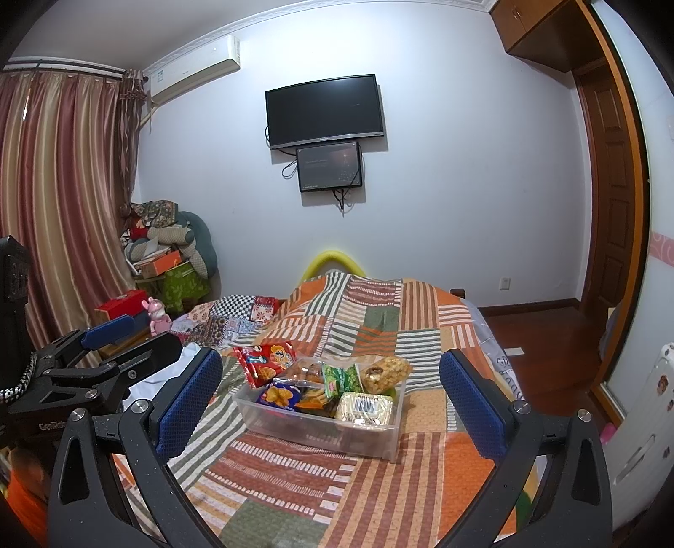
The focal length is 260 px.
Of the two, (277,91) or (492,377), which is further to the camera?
(277,91)

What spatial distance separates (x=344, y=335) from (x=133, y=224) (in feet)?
6.635

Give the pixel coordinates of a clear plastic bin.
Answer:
(295, 425)

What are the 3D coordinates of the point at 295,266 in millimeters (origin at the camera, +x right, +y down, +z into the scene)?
(-242, -96, 1813)

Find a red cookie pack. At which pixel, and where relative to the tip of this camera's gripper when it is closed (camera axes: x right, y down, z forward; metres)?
(265,362), offset (-0.113, 0.107, 0.300)

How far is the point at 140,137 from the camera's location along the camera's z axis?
5.361 ft

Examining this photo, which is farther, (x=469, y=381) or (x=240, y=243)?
(x=240, y=243)

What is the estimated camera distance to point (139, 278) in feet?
4.915

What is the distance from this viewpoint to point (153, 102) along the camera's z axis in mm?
1462

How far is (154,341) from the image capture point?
0.384 feet

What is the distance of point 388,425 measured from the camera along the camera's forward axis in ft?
0.937

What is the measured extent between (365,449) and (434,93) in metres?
1.842

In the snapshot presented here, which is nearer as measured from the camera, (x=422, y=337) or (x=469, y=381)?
(x=469, y=381)

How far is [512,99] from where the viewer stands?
1145 mm

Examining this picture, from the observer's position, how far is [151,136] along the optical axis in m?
1.626

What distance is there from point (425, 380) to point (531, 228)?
66.19 inches

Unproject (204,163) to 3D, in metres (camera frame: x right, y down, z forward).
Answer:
(-0.943, -0.874, 1.655)

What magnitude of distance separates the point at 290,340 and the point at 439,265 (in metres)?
1.305

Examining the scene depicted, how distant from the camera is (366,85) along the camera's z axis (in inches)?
49.74
